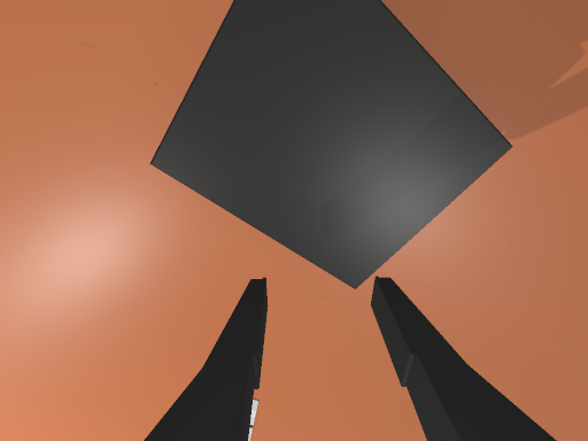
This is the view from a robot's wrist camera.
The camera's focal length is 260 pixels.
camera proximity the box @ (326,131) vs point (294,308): The box @ (326,131).
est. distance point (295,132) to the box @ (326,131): 1 cm.
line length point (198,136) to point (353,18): 6 cm.
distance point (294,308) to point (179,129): 14 cm.
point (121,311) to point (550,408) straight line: 40 cm.
